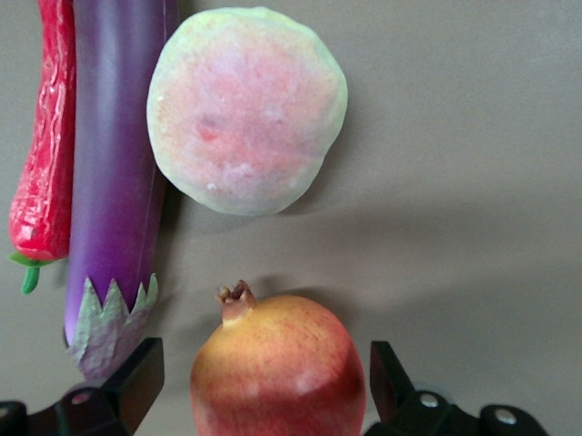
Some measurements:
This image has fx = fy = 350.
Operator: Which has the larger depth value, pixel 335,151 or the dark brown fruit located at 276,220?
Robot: Not in the image.
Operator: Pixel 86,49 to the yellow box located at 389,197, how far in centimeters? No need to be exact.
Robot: Can't see any yellow box.
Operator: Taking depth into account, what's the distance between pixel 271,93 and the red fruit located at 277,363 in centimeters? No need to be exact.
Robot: 9 cm.
